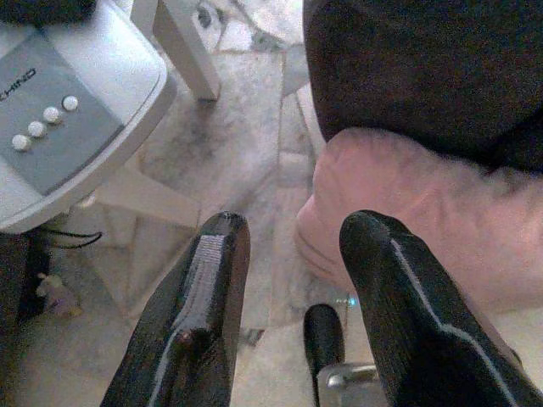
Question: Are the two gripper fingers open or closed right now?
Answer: The gripper fingers are open, with a gap between them.

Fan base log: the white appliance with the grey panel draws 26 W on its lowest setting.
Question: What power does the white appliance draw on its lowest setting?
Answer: It draws 26 W on its lowest setting.

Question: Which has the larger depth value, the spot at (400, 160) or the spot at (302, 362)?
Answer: spot at (302, 362)

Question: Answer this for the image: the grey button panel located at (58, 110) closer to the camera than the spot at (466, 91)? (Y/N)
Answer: N

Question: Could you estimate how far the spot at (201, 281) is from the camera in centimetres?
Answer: 6.4

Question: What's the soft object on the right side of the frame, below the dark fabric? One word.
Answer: Pillow

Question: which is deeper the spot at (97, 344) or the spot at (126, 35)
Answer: spot at (97, 344)

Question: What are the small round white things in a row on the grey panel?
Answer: Buttons or knobs

